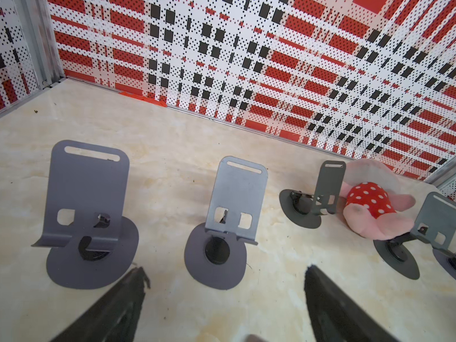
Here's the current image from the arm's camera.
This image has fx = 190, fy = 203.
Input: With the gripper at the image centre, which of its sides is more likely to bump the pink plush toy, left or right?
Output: Right.
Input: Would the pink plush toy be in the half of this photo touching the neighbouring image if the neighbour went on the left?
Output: No.
